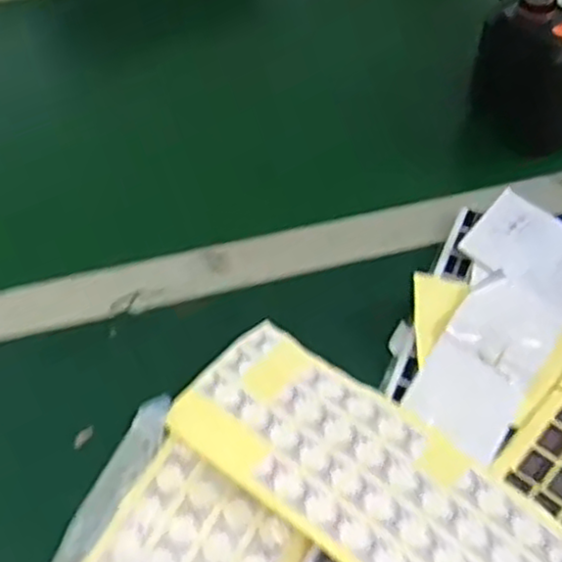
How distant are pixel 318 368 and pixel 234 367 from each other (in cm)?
5.0

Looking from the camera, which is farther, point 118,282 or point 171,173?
point 171,173

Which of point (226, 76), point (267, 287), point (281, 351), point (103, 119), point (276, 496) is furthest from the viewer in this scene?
point (103, 119)

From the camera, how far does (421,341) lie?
0.44 metres

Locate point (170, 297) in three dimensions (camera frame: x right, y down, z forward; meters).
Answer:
(-0.073, 0.011, 0.476)

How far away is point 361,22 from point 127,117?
429 mm

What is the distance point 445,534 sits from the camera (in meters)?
0.36

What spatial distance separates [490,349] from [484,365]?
0.035 ft

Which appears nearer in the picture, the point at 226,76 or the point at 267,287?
the point at 267,287

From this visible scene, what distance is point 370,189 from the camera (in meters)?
0.95

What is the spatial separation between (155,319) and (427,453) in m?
0.19

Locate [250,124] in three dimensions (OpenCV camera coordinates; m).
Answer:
(-0.044, -0.221, 1.031)

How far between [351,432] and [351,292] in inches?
5.29

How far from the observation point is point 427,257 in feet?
1.64

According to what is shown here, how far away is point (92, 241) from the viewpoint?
1.19 meters

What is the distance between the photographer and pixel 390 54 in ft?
2.75

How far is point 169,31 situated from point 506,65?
1.984 feet

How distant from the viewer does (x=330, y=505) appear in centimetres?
36.5

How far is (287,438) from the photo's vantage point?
0.39 meters

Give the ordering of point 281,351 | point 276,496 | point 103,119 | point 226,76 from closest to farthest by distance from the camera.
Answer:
point 276,496, point 281,351, point 226,76, point 103,119

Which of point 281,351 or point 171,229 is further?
point 171,229

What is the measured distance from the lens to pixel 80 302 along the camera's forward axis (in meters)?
0.48

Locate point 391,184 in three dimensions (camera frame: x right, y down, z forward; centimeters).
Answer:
(13.8, -12.1, 92.0)
